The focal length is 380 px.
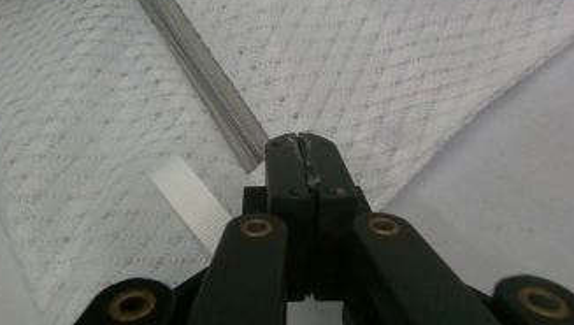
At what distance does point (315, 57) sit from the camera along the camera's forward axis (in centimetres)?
13.3

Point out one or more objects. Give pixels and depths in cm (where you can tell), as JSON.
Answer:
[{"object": "mesh bag", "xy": [430, 58]}, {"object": "zipper", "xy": [197, 65], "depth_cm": 12.8}]

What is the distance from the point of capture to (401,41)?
13.1 centimetres

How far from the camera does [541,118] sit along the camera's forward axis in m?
0.116

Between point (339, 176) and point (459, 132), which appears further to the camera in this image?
point (459, 132)

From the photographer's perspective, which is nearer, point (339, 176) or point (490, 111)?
point (339, 176)

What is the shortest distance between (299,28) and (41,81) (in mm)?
94

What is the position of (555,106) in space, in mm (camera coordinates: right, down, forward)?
(81, -17, 117)

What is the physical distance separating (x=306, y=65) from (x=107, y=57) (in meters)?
0.070

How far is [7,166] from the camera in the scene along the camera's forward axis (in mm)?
109

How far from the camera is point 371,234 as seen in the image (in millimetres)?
69

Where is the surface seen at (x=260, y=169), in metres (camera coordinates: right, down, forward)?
(-0.007, 0.002, 0.103)

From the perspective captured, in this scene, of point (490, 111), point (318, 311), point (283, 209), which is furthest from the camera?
point (490, 111)

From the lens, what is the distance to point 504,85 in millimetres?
120

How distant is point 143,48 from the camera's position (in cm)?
13.3

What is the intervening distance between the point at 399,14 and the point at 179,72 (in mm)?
79

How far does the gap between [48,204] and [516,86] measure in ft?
0.468

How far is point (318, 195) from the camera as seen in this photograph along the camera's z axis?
0.076 meters
